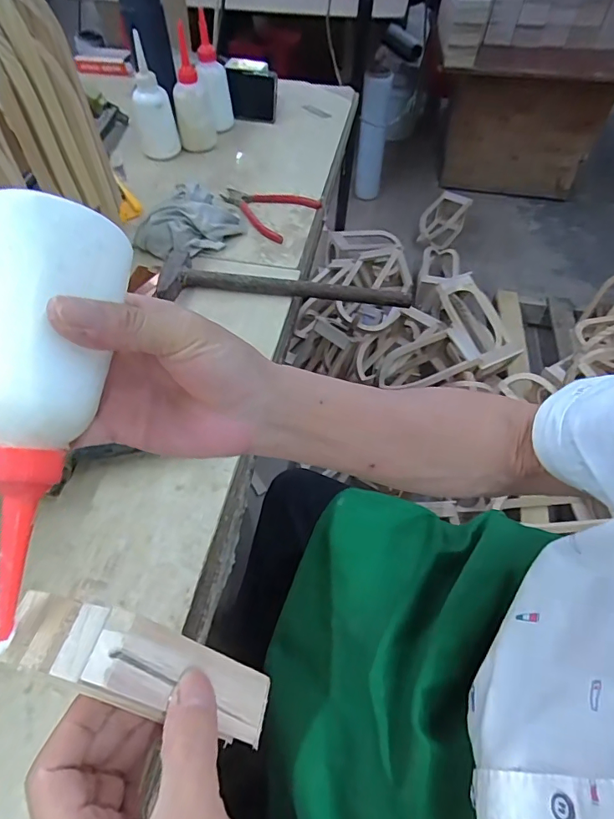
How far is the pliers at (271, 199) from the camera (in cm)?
70.4
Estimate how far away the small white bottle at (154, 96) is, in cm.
74.9
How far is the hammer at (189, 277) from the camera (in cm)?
59.4
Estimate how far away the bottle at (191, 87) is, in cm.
77.1
